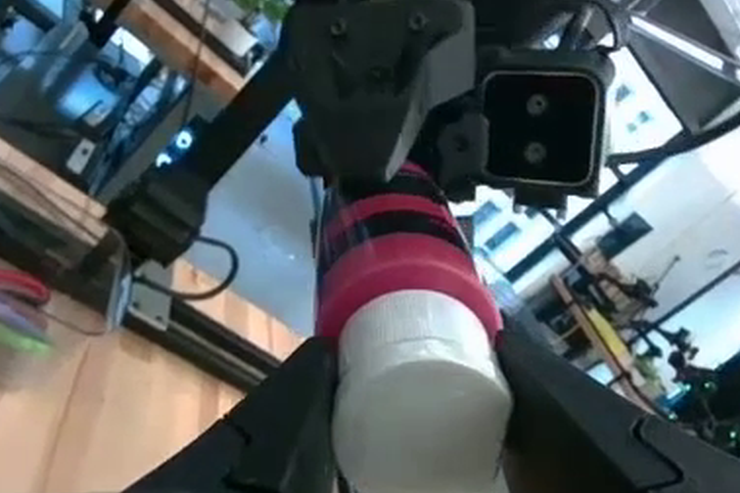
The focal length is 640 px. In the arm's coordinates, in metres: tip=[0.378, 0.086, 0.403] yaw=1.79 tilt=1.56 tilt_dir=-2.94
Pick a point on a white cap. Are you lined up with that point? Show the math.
White cap: pixel (421, 396)
Where the gripper would land if lowered straight down: (428, 370)
Gap right in the picture ≈ -0.007 m
Gap up in the picture ≈ -0.020 m
Picture right, in the arm's axes = (cos(yaw), sin(yaw)) = (cos(1.79), sin(1.79)) = (-0.217, 0.976)
Picture up, in the arm's axes = (-sin(yaw), cos(yaw)) = (-0.976, -0.217)
Move = gap right × picture right + gap up × picture up = -0.007 × (-0.217, 0.976) + (-0.020) × (-0.976, -0.217) = (0.021, -0.002) m
New position = tip + move = (0.378, 0.086) + (0.021, -0.002) = (0.399, 0.084) m
Distance to move = √(0.021² + (-0.002)²) = 0.021 m
Lined up (within 0.02 m)? 0.021 ≥ 0.02, so no
